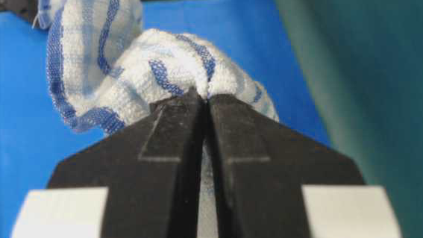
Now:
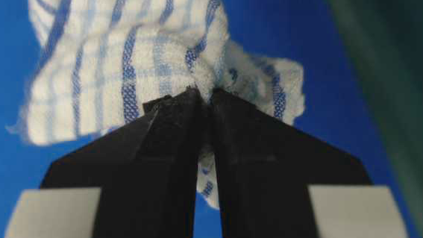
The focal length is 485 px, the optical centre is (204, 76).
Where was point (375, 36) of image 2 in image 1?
[370, 175]
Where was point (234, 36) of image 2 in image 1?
hidden
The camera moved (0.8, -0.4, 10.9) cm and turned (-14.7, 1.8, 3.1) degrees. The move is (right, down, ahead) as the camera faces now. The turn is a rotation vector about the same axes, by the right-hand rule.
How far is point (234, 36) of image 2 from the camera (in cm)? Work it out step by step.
Match in image 1: hidden, so can't triangulate
Estimated depth ≈ 52.4 cm
